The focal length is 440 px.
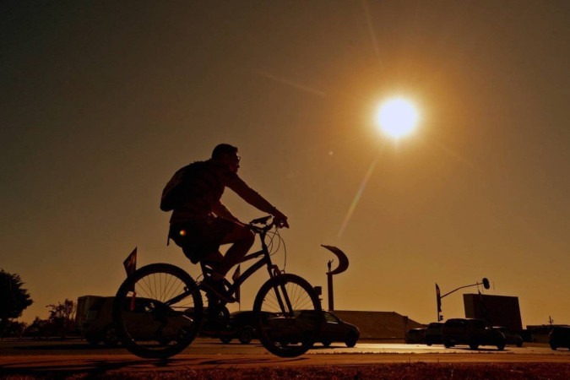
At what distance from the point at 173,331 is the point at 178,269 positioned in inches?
24.6

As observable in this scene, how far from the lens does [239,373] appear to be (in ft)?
11.5

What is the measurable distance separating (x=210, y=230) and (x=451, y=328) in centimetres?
2657

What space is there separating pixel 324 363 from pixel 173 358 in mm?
1538

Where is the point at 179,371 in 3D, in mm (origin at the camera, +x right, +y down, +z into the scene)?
(-798, 1375, 3363)

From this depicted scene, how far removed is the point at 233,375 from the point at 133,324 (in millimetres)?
1454

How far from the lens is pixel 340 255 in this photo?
7.55 metres

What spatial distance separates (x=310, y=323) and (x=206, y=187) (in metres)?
2.07

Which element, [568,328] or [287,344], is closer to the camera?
[287,344]

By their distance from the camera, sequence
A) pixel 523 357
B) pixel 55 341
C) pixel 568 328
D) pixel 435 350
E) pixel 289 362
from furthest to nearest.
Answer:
pixel 568 328 > pixel 55 341 > pixel 435 350 > pixel 523 357 > pixel 289 362

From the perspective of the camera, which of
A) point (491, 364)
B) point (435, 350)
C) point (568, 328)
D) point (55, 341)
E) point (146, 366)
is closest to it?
point (146, 366)

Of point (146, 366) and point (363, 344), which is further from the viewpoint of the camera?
point (363, 344)

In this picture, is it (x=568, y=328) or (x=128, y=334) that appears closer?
(x=128, y=334)

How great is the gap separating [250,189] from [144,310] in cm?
167

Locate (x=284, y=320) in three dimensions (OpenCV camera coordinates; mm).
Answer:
(-10, 1581, 5391)

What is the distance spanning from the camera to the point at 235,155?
16.1 feet

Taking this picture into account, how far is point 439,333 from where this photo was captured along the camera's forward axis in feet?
101

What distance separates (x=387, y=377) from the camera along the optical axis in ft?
12.8

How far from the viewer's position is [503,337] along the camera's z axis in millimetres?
27484

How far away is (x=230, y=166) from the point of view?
4848 mm

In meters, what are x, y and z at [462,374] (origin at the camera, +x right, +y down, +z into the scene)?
(1.71, 1.78, 4.30)

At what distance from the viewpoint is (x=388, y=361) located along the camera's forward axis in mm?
5152

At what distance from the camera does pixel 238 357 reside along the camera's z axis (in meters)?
5.39
